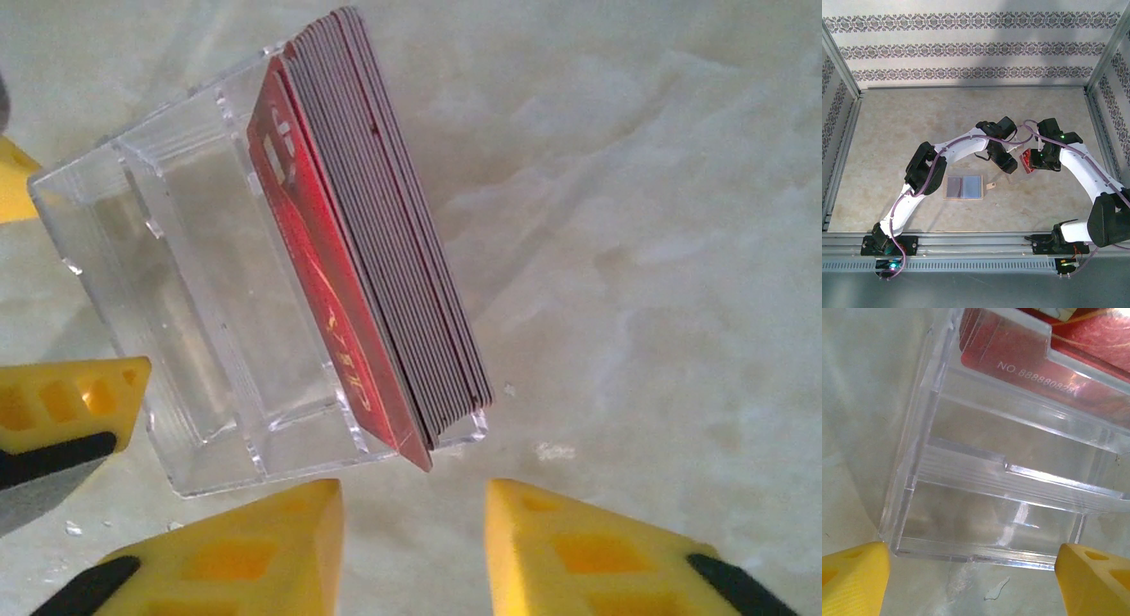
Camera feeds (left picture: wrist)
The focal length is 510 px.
What's the planar correction from the current tool axis to the credit cards near column 386, row 245 in millimeters? Answer: Left by 6 millimeters and up by 41 millimeters.
Would the credit cards near column 386, row 245 remain out ahead of the end effector after it moves 64 millimeters forward? Answer yes or no. Answer: No.
